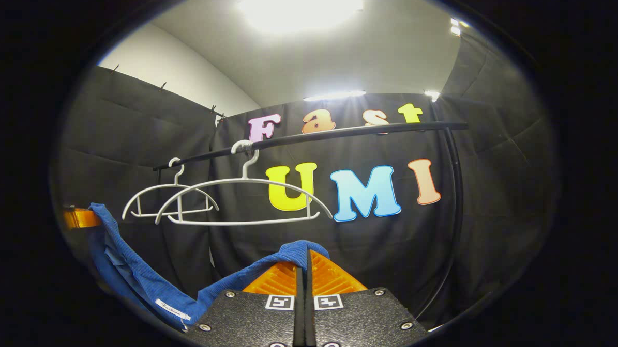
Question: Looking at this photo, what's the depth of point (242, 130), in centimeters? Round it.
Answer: Looks like 111 centimeters.

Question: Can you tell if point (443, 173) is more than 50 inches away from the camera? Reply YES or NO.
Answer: NO.

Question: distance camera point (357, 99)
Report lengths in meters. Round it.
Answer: It's 1.03 meters away.

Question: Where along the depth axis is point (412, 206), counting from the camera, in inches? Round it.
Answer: 29 inches from the camera.

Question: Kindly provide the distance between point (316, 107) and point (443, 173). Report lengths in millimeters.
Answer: They're about 969 millimeters apart.

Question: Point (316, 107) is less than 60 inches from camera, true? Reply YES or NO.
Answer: YES.

